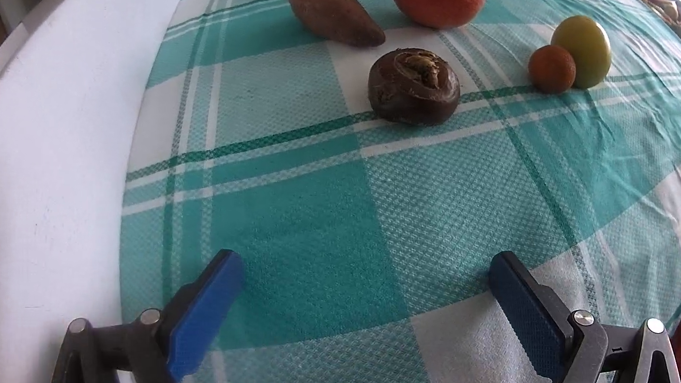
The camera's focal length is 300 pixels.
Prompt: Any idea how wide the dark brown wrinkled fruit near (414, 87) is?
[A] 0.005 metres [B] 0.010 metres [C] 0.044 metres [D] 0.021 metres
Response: C

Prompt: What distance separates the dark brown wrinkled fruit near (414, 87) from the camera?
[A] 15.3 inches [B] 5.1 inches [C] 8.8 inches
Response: B

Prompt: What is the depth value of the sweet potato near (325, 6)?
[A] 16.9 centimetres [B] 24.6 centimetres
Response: A

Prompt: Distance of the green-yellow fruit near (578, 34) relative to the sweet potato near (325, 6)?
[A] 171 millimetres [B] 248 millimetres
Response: A

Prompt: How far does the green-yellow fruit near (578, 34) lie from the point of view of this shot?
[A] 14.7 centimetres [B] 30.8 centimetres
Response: A

